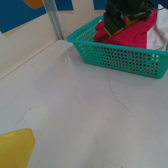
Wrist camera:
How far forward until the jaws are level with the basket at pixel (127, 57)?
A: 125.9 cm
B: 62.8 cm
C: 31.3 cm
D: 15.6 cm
C
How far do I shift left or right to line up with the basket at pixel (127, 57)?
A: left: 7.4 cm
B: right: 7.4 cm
B
